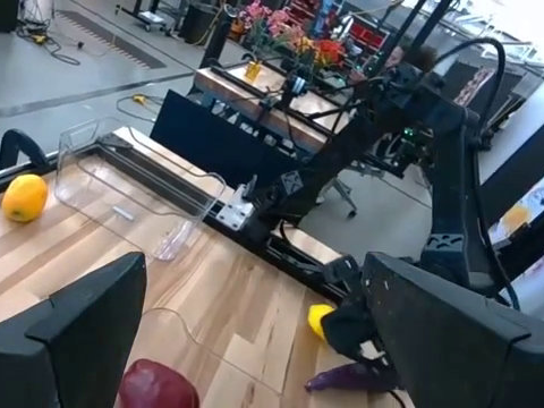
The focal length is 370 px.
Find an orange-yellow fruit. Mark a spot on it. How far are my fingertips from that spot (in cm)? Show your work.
Where the fingertips would meet: at (259, 271), depth ≈ 11.0 cm
Orange-yellow fruit: at (25, 194), depth ≈ 50.9 cm
Forward = object depth − fingertip depth = 50.9 − 11.0 = 39.9 cm
Right of the fingertips ≈ -28.9 cm
Down from the fingertips ≈ -3.7 cm
Total distance = √(forward² + right² + down²) = √(39.9² + (-28.9)² + (-3.7)²) = 49.4 cm
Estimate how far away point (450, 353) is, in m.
0.07
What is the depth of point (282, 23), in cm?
178.5
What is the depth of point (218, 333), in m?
0.52
